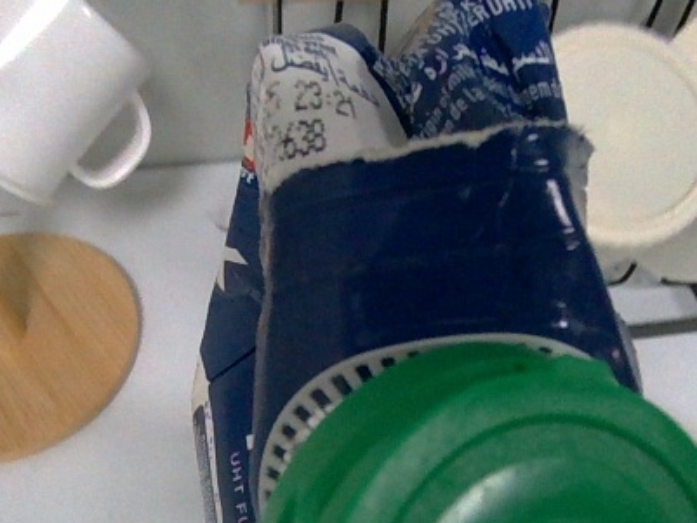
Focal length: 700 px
Looking at this photo, what's the depth of the spot at column 37, row 82? Tell me briefly.
It's about 23.3 cm away.
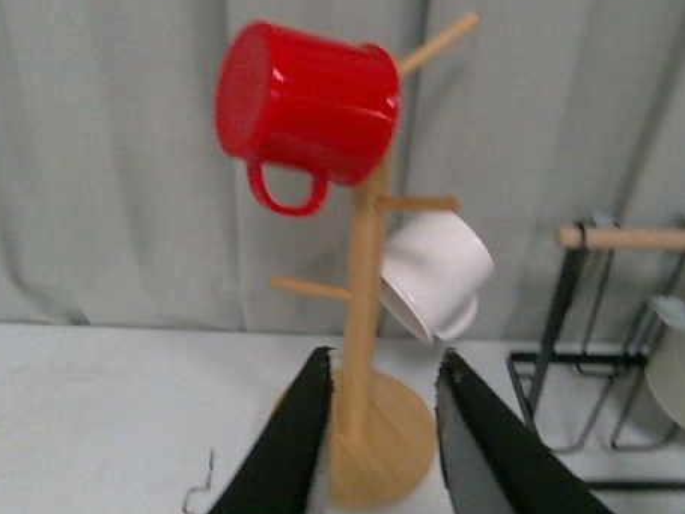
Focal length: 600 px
Looking at this photo, what's the depth of the spot at column 660, row 145? Tell me briefly.
It's about 41.8 cm away.
